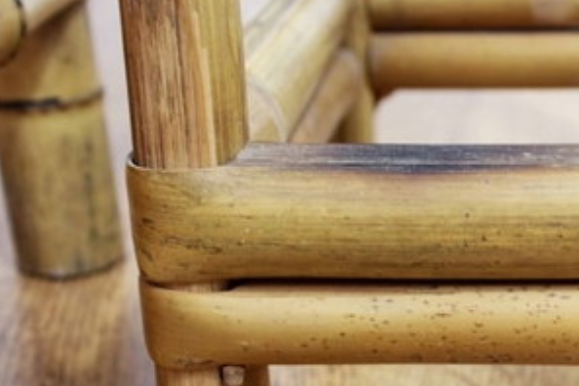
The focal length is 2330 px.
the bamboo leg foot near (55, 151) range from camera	927 mm
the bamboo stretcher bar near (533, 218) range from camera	663 mm
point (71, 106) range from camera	924 mm
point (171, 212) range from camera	668 mm
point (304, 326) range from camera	678 mm
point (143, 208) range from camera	672 mm
